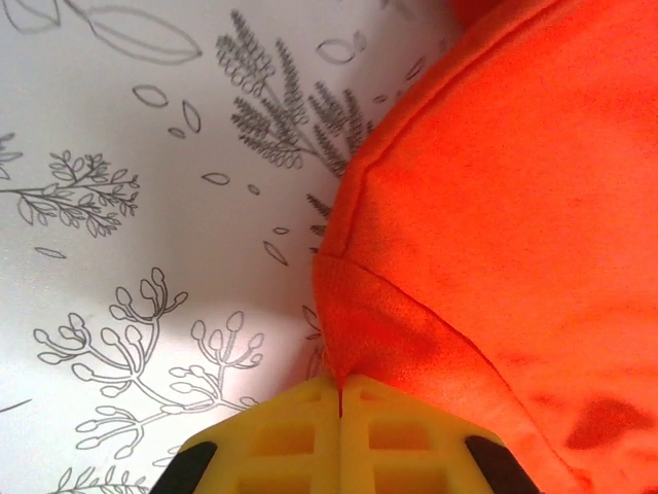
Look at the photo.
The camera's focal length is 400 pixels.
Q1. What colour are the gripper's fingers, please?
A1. The gripper's fingers are yellow.

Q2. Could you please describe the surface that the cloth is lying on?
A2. A white surface printed with grey plant drawings

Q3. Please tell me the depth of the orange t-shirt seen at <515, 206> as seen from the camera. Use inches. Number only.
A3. 4.5

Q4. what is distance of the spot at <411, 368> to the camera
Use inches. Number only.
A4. 4.3

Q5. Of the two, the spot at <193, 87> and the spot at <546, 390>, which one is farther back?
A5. spot at <546, 390>

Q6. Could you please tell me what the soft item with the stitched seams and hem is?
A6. A piece of fabric, likely a garment

